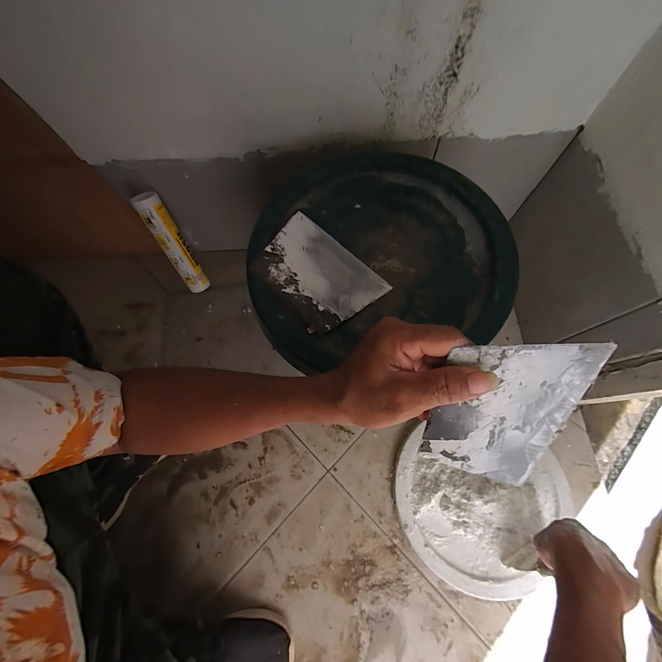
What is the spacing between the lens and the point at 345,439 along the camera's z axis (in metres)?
0.568

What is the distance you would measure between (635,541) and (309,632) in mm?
625

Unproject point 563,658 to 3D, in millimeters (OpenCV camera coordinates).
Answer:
(189, 267, 228)

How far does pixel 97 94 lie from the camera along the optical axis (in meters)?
0.392

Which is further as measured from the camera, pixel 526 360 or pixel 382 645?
pixel 382 645

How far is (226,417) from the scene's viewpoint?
0.849 ft

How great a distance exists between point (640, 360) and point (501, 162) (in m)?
0.379

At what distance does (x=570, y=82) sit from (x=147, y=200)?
2.310 ft

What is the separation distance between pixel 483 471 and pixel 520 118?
52.6 cm

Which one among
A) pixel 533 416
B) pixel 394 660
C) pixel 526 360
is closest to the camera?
pixel 526 360

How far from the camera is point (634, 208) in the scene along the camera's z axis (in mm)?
376

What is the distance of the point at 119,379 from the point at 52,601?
0.169 m

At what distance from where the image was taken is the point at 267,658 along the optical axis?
0.433 metres

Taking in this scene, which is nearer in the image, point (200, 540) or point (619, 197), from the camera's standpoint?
point (619, 197)

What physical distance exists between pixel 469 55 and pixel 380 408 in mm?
466

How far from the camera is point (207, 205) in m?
0.588

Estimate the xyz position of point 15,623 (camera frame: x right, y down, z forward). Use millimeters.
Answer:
(-184, 171, 163)

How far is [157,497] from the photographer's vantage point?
569 mm

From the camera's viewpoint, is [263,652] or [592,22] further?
[263,652]

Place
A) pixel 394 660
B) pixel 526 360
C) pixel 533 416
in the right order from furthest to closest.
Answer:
pixel 394 660
pixel 533 416
pixel 526 360

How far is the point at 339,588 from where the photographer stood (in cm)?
49.2

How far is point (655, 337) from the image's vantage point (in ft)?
1.173

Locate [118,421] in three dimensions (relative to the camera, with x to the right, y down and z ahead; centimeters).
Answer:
(-20.7, 8.8, 27.1)
